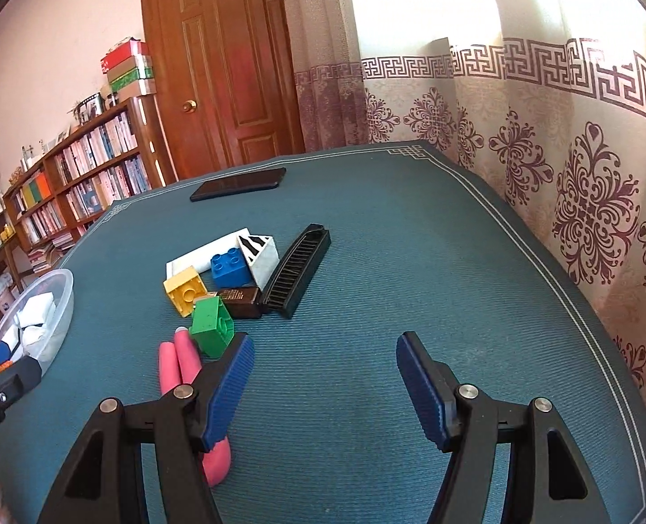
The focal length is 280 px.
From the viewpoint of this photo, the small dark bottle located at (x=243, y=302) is 0.196 m away.
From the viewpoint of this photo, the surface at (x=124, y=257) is 0.325 m away.
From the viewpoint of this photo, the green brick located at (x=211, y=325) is 0.165 m away.
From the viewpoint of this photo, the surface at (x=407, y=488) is 0.098 m away.
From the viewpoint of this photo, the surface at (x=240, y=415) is 0.144 m away.
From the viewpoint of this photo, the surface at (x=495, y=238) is 0.241 m away.
